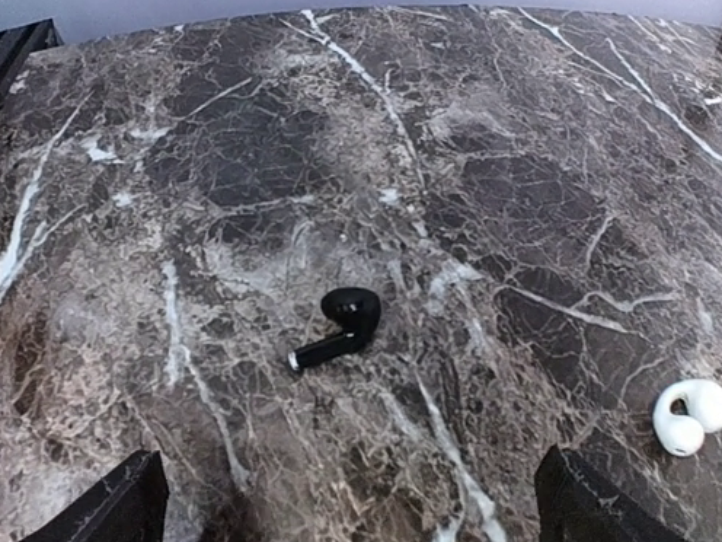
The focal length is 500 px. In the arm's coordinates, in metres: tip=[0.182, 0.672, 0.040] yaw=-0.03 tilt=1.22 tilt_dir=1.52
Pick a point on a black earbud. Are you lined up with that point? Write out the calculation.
Black earbud: at (352, 308)
Where the gripper would land if it went straight down: (345, 509)
Error right in the image ≈ 0.001 m
Error up in the image ≈ 0.056 m
Image right, in the arm's axes = (cos(yaw), sin(yaw)) = (cos(-0.03), sin(-0.03)) = (1.000, -0.030)
Image up, in the arm's axes = (-sin(yaw), cos(yaw)) = (0.030, 1.000)
Move = error right × image right + error up × image up = 0.001 × (1.000, -0.030) + 0.056 × (0.030, 1.000) = (0.003, 0.056) m
Goal = tip + move = (0.182, 0.672) + (0.003, 0.056) = (0.185, 0.728) m
Distance to move = √(0.003² + 0.056²) = 0.056 m
Lined up (within 0.02 m)? 0.056 ≥ 0.02, so no
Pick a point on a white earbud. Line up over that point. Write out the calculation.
White earbud: at (708, 404)
Where the gripper would land if it went straight down: (345, 509)
Error right in the image ≈ 0.111 m
Error up in the image ≈ 0.018 m
Image right, in the arm's axes = (cos(yaw), sin(yaw)) = (cos(-0.03), sin(-0.03)) = (1.000, -0.030)
Image up, in the arm's axes = (-sin(yaw), cos(yaw)) = (0.030, 1.000)
Move = error right × image right + error up × image up = 0.111 × (1.000, -0.030) + 0.018 × (0.030, 1.000) = (0.112, 0.015) m
Goal = tip + move = (0.182, 0.672) + (0.112, 0.015) = (0.294, 0.687) m
Distance to move = √(0.112² + 0.015²) = 0.113 m
Lined up already (within 0.02 m)? 0.113 ≥ 0.02, so no
